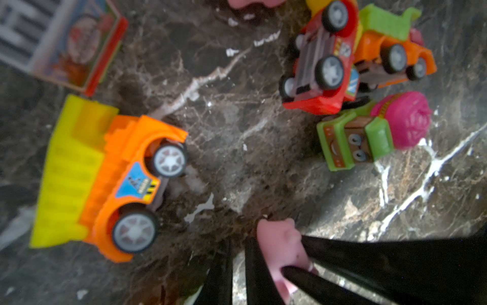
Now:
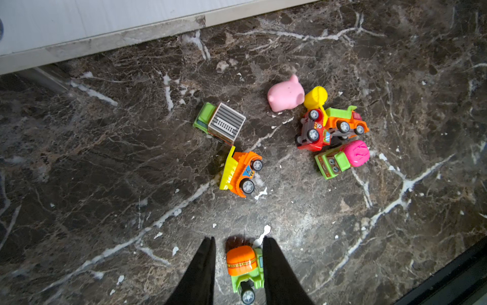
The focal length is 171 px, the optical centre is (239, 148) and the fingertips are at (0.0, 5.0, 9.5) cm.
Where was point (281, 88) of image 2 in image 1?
out of view
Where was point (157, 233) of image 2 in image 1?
out of view
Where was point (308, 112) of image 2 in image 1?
[318, 15]
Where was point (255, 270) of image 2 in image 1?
out of view
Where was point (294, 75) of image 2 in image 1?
out of view
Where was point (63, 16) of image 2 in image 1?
out of view
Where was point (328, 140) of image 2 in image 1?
[354, 91]
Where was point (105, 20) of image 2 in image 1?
out of view
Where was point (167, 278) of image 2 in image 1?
out of view
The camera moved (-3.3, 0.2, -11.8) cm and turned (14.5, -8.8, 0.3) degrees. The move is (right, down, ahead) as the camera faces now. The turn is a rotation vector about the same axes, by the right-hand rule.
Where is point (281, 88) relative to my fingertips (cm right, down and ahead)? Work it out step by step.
In image 1: out of view, so can't triangulate
Depth by eye ≈ 19.3 cm
Right of the camera ≈ 4.8 cm
Down from the camera ≈ -6.3 cm
Offset = (right, down, depth) - fingertips = (4.8, -6.3, 19.3) - (0.0, 5.0, 9.5) = (4.8, -11.3, 9.8) cm
Is that point where the fingertips would close? no
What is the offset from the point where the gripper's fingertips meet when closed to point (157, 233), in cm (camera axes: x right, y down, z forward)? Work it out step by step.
In image 1: out of view, so can't triangulate
Depth by eye ≈ 17.7 cm
Right of the camera ≈ -8.5 cm
Down from the camera ≈ 8.3 cm
Offset = (right, down, depth) - fingertips = (-8.5, 8.3, 17.7) - (0.0, 5.0, 9.5) = (-8.5, 3.3, 8.2) cm
Is that point where the fingertips would close? no
